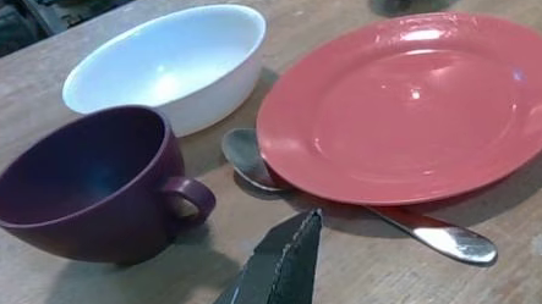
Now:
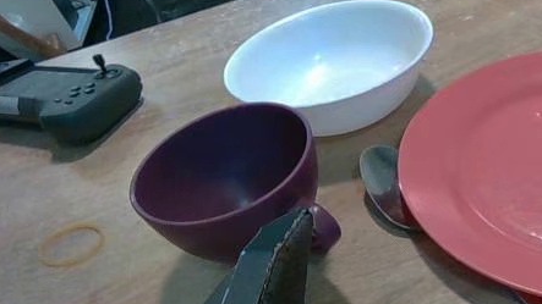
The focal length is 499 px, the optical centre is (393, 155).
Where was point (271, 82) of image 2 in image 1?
[116, 99]
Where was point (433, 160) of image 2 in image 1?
[289, 130]
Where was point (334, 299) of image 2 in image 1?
[224, 265]
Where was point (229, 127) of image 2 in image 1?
[83, 137]
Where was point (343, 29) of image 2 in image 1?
[180, 39]
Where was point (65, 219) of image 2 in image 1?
out of view
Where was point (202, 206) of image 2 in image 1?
[70, 217]
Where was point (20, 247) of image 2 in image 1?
out of view
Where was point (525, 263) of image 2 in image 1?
[381, 187]
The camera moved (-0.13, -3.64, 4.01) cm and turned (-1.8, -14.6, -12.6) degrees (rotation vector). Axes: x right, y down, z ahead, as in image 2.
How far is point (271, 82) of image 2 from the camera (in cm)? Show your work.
In image 1: (116, 99)
Lens distortion: small
With the camera's turn undone = (116, 99) rotated by (1.8, 14.6, 12.6) degrees = (281, 48)
Parallax in y = 48 - 82 = -34 px
Pixels from centre = 48 - 155 = -107 px
Depth = (focal length × move down - pixels from centre × move ahead) / parallax = (499 × (-3.64) - (-107) × 4.01) / (-34) = (-1816.36 - (-429.07)) / (-34) = -1387.29 / (-34) = 40.8 cm
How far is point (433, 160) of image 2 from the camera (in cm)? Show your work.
In image 1: (289, 130)
Lens distortion: small
With the camera's turn undone = (289, 130) rotated by (1.8, 14.6, 12.6) degrees = (426, 107)
Parallax in y = 107 - 160 = -53 px
Pixels from centre = 107 - 155 = -48 px
Depth = (focal length × move down - pixels from centre × move ahead) / parallax = (499 × (-3.64) - (-48) × 4.01) / (-53) = (-1816.36 - (-192.48)) / (-53) = -1623.88 / (-53) = 30.6 cm
